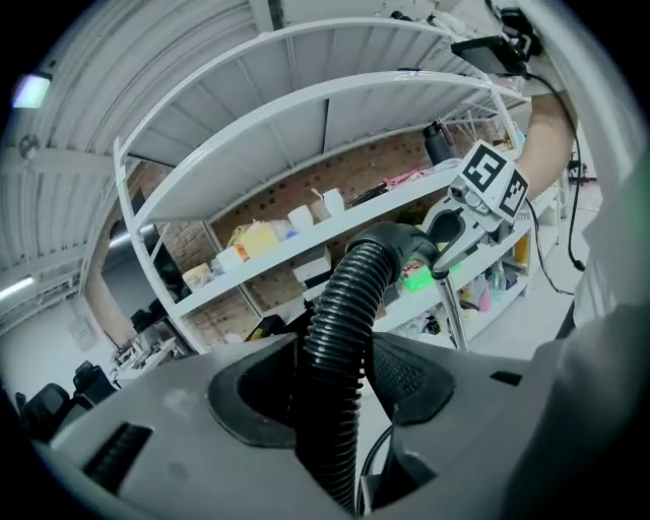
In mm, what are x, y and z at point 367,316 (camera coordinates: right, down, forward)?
(24, 36, 93)

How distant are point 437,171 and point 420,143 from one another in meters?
0.850

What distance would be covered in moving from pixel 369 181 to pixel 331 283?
111.6 cm

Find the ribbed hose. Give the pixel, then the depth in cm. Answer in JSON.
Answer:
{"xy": [345, 315], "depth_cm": 9.0}

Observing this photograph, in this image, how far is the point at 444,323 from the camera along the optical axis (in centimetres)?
72.8

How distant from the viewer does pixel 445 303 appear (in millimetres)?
203

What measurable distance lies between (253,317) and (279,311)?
0.370 m

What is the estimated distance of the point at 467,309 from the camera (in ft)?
2.314

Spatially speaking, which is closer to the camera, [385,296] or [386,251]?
[386,251]

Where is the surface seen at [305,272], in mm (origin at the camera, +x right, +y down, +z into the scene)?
(-127, 72, 820)

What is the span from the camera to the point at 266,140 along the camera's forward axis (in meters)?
0.477

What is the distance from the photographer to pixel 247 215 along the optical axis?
1.004 m

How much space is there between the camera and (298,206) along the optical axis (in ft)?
3.355

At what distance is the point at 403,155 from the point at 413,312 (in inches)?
43.97

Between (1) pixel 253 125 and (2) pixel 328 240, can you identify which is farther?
(2) pixel 328 240

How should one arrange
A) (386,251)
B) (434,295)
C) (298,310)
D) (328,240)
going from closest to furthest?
1. (386,251)
2. (434,295)
3. (298,310)
4. (328,240)

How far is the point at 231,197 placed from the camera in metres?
0.836

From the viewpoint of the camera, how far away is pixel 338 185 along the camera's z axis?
1.007m
